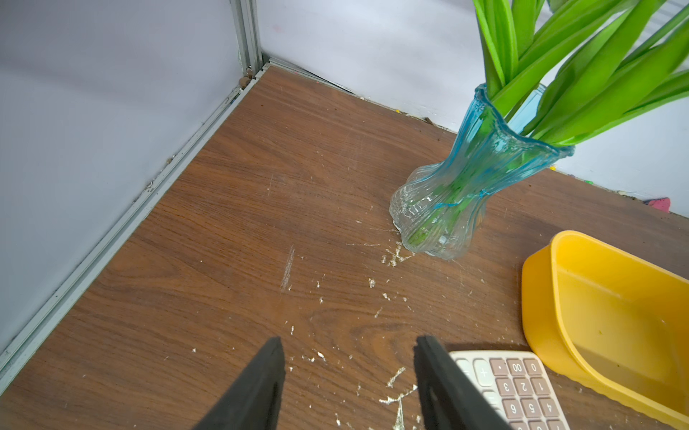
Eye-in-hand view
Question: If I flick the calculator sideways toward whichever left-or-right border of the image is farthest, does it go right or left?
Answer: Left

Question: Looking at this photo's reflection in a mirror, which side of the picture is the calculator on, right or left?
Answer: Left

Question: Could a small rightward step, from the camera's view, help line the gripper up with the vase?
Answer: Yes

